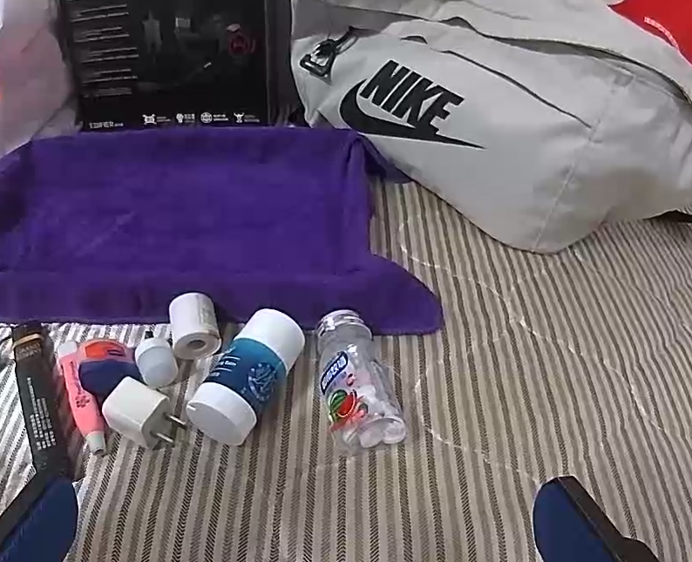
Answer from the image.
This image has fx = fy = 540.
More than 200 mm between the camera and the spot at pixel (644, 439)? Answer: Yes.
Depth to the spot at pixel (201, 47), please. Answer in millimetres. Digits only. Answer: 481
What margin of depth does the spot at pixel (484, 278) have over the spot at pixel (240, 446)? Answer in millimetres. Digits only. Answer: 113
Which has the lower depth value, the spot at pixel (598, 236) or the spot at pixel (614, 155)? Answer: spot at pixel (614, 155)
Distance from the spot at pixel (446, 25) to the spot at pixel (598, 236)? Answer in millimetres. Digits only. Answer: 224
What's the length of the vector from the spot at pixel (240, 446) to the spot at pixel (201, 47)? Answer in millimetres. Digits only. Answer: 390
From this vantage point, how far off is the spot at pixel (446, 25)? Answer in millimetres. Digits only. Answer: 410
